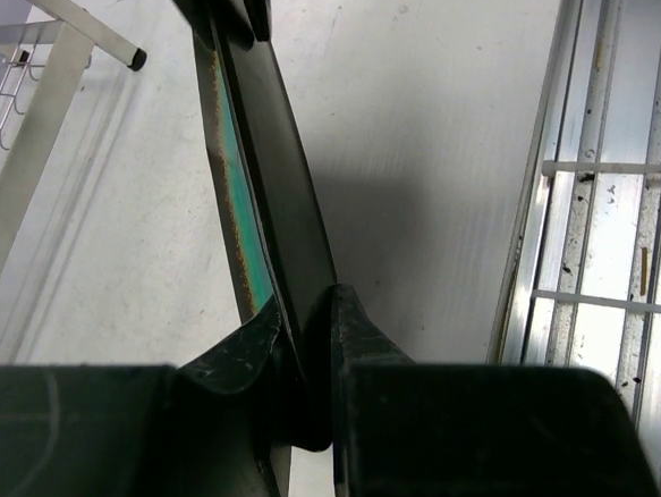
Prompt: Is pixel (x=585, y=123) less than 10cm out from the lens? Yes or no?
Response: No.

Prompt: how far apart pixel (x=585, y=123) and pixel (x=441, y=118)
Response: Around 78mm.

